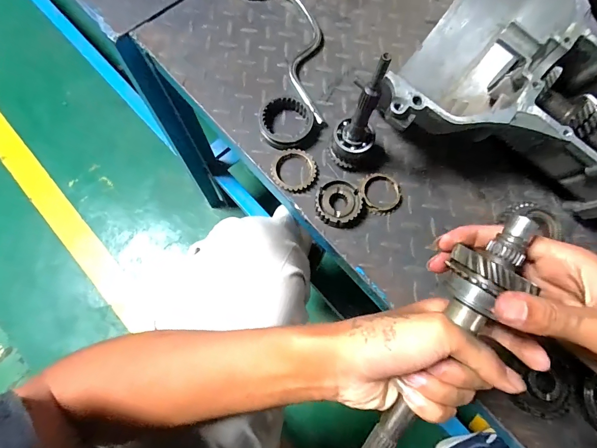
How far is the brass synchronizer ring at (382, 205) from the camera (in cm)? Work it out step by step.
Edges: (360, 193), (402, 193)
Real span ≈ 5.3 cm
Span in pixels = 402 − 360 = 42 px
Focal length ≈ 360 px
Distance = focal length × real span / span in pixels = 360 × 5.3 / 42 = 45.4 cm
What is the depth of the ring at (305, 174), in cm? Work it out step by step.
Edges: (270, 171), (317, 171)
Real span ≈ 6.0 cm
Span in pixels = 317 − 270 = 47 px
Distance = focal length × real span / span in pixels = 360 × 6.0 / 47 = 46.0 cm
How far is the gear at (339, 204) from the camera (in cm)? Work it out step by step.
Edges: (315, 204), (363, 204)
Real span ≈ 5.9 cm
Span in pixels = 363 − 315 = 48 px
Distance = focal length × real span / span in pixels = 360 × 5.9 / 48 = 44.2 cm
